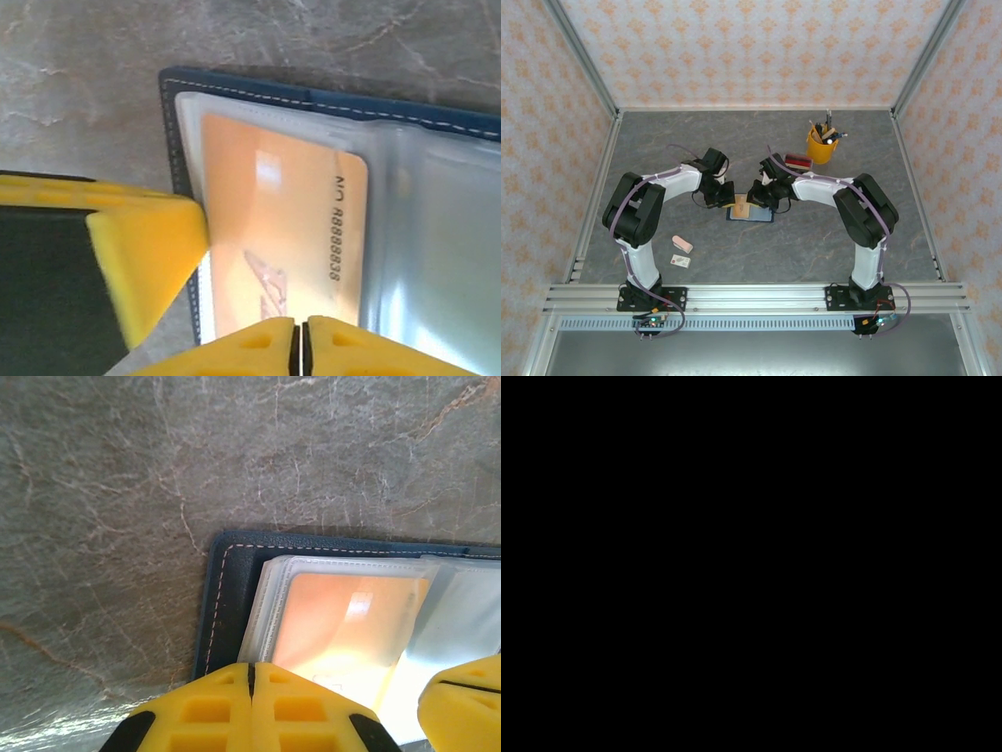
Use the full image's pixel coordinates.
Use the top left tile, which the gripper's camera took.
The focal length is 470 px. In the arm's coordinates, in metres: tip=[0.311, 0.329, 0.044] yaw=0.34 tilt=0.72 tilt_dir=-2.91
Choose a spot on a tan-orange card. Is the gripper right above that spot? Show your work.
Tan-orange card: pixel (272, 231)
Spot straight below the gripper: (347, 298)
Gap right in the picture ~ -0.024 m
Gap up in the picture ~ 0.007 m
Picture right, in the arm's axes = (cos(yaw), sin(yaw)) = (cos(0.34), sin(0.34)) = (0.943, 0.333)
Picture up, in the arm's axes = (-sin(yaw), cos(yaw)) = (-0.333, 0.943)
Move = gap right * picture right + gap up * picture up = -0.024 * (0.943, 0.333) + 0.007 * (-0.333, 0.943) = (-0.025, -0.001) m
New position = tip + move = (0.311, 0.329) + (-0.025, -0.001) = (0.286, 0.328) m
Distance to move = sqrt((-0.025)**2 + (-0.001)**2) = 0.025 m
Lined up (within 0.02 m)? 0.025 >= 0.02, so no
